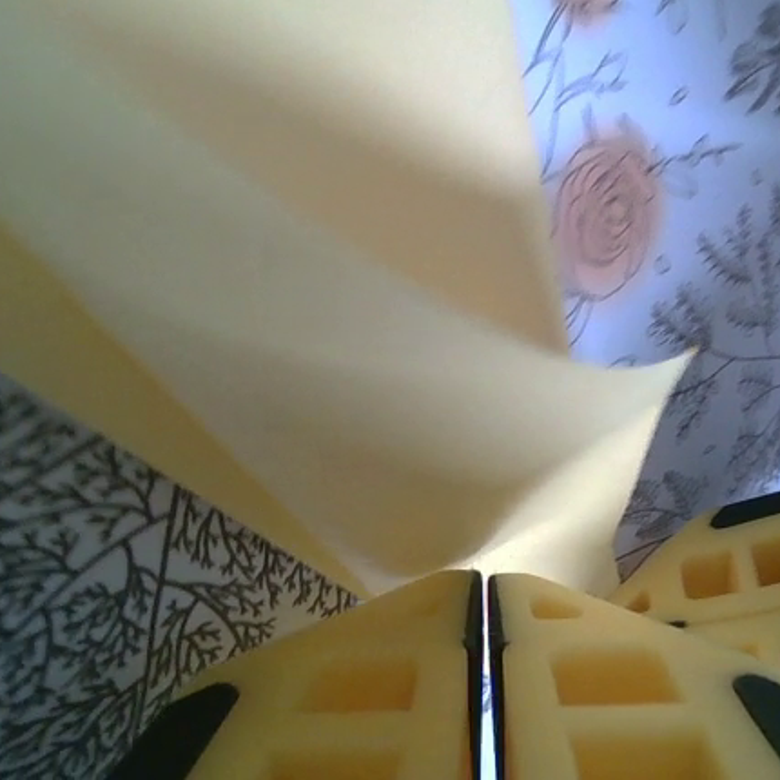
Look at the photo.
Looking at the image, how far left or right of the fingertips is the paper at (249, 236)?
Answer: 25 mm left
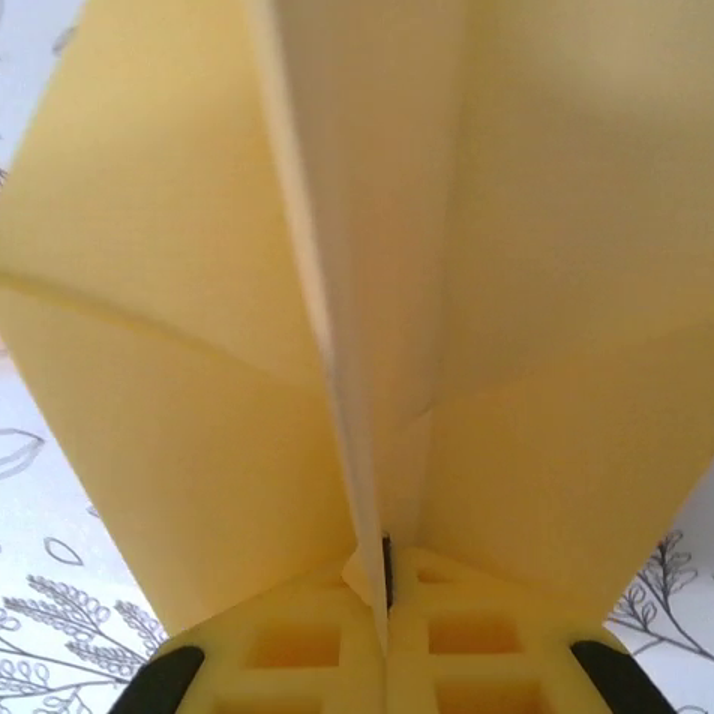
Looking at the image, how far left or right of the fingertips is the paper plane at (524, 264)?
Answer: 21 mm right
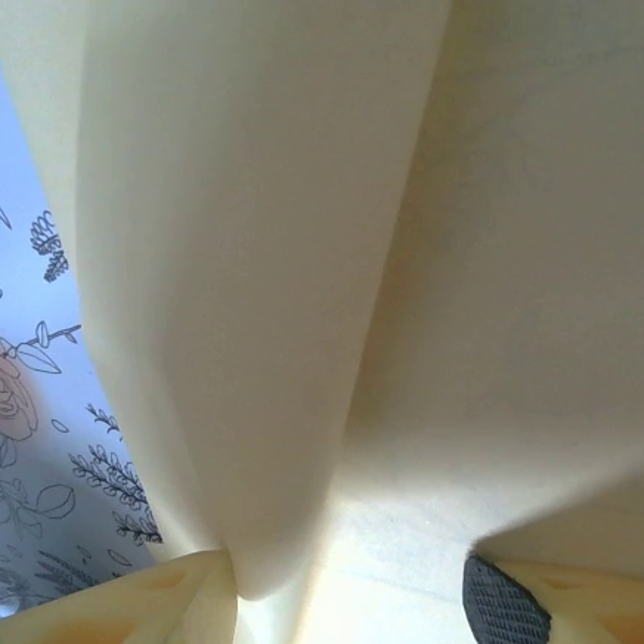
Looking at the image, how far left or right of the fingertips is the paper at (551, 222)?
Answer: 19 mm right
